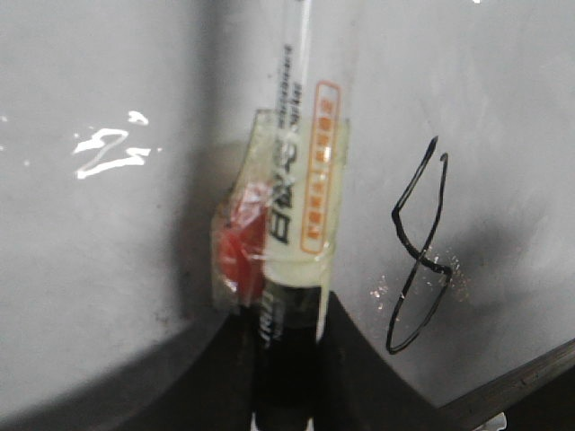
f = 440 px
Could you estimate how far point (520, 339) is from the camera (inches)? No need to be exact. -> 10
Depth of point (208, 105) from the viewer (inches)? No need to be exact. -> 4
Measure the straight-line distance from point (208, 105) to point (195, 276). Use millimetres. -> 44
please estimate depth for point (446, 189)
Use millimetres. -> 180
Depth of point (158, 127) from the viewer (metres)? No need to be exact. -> 0.10
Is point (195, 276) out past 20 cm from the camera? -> No
